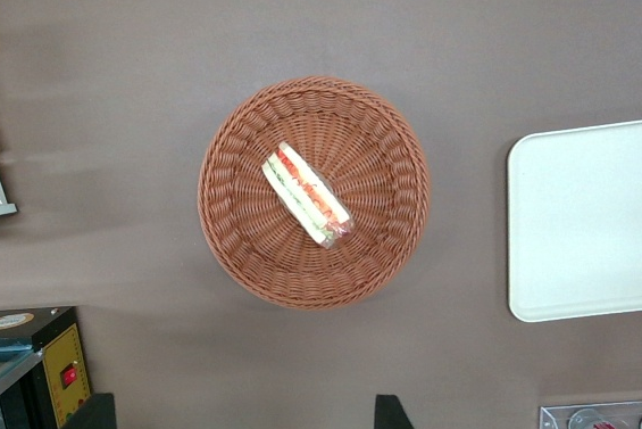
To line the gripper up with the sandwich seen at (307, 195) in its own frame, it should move 4.4 cm right and 6.8 cm up.
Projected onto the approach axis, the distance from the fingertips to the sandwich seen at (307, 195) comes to 36.7 cm.
